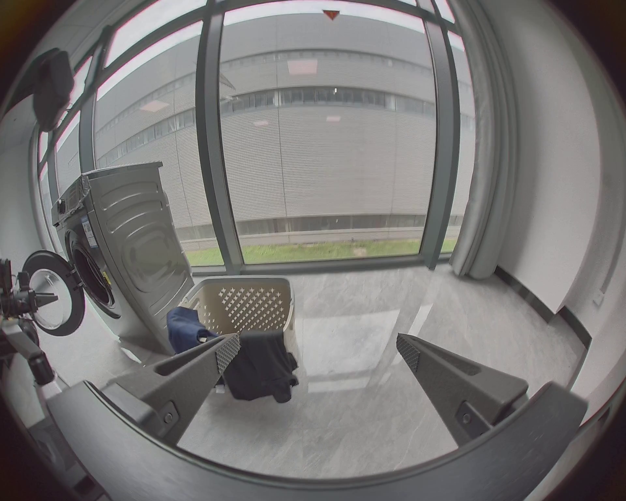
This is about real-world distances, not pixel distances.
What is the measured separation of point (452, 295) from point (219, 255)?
1720 mm

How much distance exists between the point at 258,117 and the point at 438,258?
1.695 meters

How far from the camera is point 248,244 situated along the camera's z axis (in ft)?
3.982

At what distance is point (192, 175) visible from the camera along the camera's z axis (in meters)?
0.935

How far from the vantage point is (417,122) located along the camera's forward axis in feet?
2.799

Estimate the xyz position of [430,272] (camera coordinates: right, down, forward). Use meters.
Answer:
(0.911, 0.179, 1.157)

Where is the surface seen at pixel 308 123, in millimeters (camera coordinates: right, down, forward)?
(-27, -748, 861)

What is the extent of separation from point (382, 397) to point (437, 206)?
1216mm

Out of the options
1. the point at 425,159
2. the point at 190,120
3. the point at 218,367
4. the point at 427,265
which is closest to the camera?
the point at 218,367

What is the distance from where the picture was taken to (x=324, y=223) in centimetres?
117.1

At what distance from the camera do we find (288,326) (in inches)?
16.15

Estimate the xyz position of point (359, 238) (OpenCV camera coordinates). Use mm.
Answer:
(343, -87, 1240)

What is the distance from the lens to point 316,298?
1002 mm

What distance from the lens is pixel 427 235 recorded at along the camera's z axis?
1.184 m

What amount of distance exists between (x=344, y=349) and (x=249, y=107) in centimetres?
140.4

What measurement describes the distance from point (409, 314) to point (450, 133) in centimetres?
116.2

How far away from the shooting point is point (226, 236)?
3.358ft

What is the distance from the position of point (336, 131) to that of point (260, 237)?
2.846 feet

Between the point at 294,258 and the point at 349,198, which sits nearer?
the point at 349,198

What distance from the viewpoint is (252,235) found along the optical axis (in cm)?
117.9

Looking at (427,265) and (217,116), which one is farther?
(427,265)

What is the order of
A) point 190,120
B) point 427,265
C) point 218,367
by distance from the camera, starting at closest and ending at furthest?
point 218,367, point 190,120, point 427,265

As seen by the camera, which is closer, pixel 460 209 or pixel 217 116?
pixel 217 116
